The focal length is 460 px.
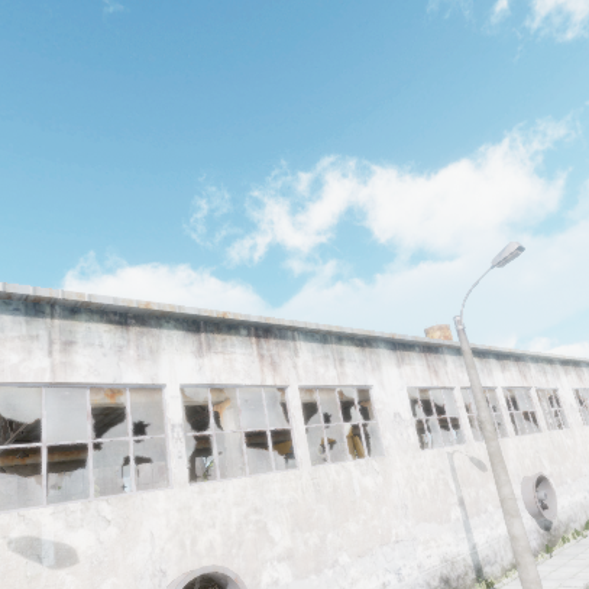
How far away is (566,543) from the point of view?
2047 cm

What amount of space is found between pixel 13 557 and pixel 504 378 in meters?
22.7

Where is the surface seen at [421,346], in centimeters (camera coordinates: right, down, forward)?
(568, 246, 2017)

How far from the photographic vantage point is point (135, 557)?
9733 mm

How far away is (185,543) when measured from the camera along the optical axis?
10.5m

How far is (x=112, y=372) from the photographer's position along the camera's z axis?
36.9ft

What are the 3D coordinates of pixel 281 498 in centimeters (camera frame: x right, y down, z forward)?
(-36, 588, 1259)

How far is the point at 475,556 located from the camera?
16.7 metres

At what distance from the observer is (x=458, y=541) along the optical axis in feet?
54.0

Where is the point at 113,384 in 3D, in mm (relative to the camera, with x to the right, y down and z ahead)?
(-4372, 2273, 11260)

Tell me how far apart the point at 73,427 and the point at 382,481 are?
17616 millimetres

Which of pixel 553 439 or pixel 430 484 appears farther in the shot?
pixel 553 439

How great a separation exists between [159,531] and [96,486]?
26.7 meters

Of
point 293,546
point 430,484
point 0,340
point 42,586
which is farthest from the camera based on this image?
point 430,484

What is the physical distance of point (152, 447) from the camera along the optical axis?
26.2m

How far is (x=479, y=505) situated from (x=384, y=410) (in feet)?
21.1

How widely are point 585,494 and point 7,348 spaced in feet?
95.8

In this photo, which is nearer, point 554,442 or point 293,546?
point 293,546

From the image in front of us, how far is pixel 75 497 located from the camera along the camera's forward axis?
31468 mm

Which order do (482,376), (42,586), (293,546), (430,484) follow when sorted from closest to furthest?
(42,586) → (293,546) → (430,484) → (482,376)

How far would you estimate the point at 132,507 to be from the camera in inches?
400

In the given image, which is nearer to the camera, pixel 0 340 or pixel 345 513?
pixel 0 340

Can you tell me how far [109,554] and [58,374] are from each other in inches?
162
